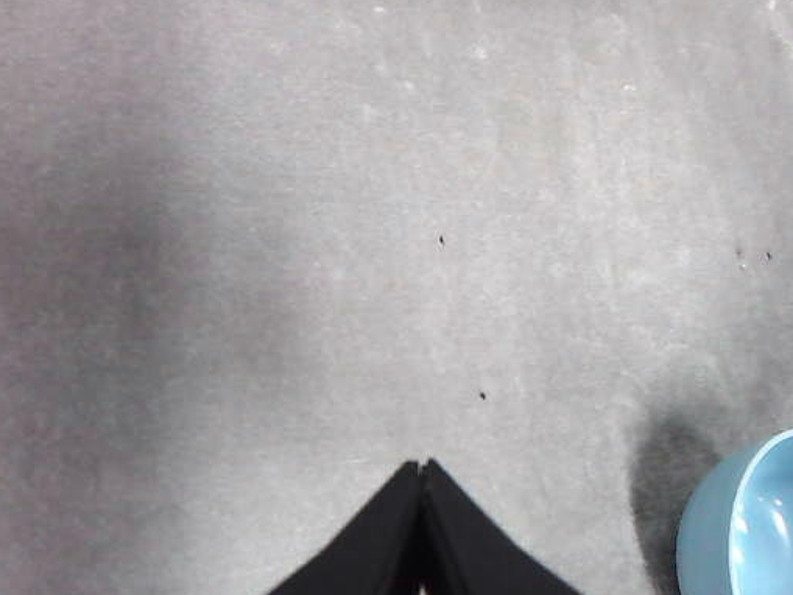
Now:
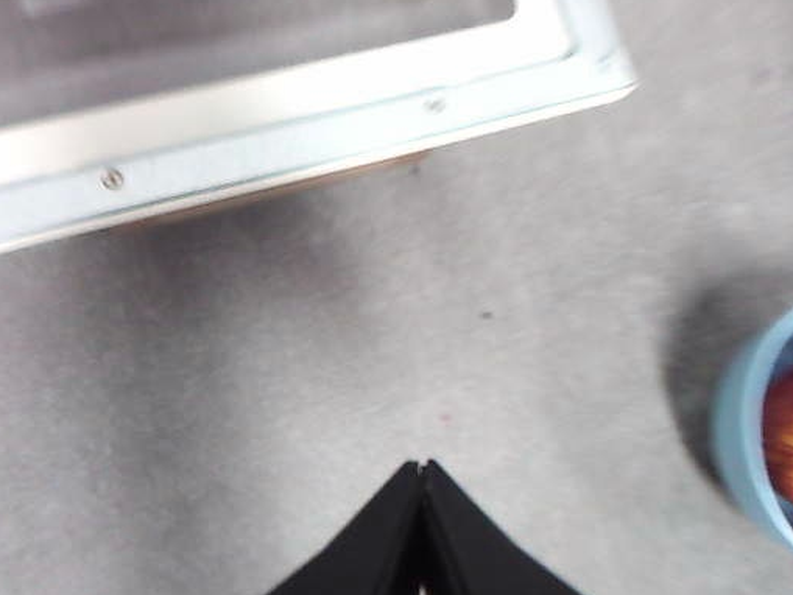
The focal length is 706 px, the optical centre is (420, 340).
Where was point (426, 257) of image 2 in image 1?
[436, 323]
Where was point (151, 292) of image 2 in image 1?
[156, 278]
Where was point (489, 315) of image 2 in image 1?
[485, 396]
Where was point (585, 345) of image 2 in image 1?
[566, 448]
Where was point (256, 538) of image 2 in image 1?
[199, 575]
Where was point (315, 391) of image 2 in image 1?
[301, 427]
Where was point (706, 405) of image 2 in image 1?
[668, 534]
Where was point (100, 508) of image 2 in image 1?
[28, 500]
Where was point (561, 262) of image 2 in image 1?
[557, 364]
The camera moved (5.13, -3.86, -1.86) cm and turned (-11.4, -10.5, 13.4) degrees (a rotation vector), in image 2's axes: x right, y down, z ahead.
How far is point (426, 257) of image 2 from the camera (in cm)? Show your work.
Same point in image 1: (436, 323)
Lens distortion: small
Without the rotation = (436, 323) rotated by (11.4, 10.5, -13.4) degrees = (547, 160)
Parallax in x = 547 - 426 = 121 px
Pixels from centre = 547 - 420 = 127 px
Depth = (focal length · move right - pixels from centre · move ahead) / parallax = (706 · 5.13 - 127 · (-1.86)) / 121 = (3621.78 - (-236.22)) / 121 = 3858 / 121 = 31.9 cm
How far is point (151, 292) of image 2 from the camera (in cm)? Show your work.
Same point in image 1: (156, 278)
Lens distortion: small
Without the rotation = (156, 278) rotated by (11.4, 10.5, -13.4) degrees = (266, 188)
Parallax in x = 266 - 151 = 115 px
Pixels from centre = 266 - 420 = -154 px
Depth = (focal length · move right - pixels from centre · move ahead) / parallax = (706 · 5.13 - (-154) · (-1.86)) / 115 = (3621.78 - 286.44) / 115 = 3335.34 / 115 = 29.0 cm
